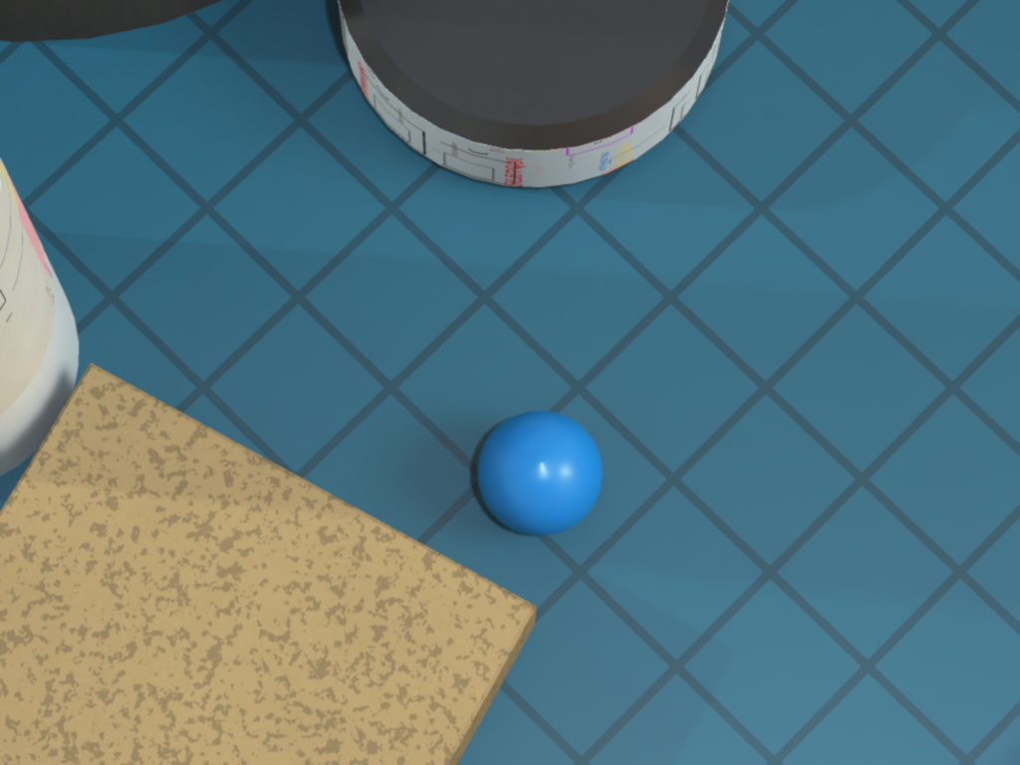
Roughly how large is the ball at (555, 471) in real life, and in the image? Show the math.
True span ≈ 2.6 cm
Edge pixels: (479, 478), (601, 467)
Span in pixels = √((601 − 479)² + (478 − 467)²) = 122 px
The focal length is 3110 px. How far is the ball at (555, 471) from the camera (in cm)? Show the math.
Distance = focal length × true span / span in pixels = 3110 × 2.6 / 122 = 66.3 cm
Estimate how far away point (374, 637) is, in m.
0.635
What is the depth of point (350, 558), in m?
0.639
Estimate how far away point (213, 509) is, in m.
0.641
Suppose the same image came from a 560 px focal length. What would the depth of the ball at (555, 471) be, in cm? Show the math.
Distance = focal length × true span / span in pixels = 560 × 2.6 / 122 = 11.9 cm
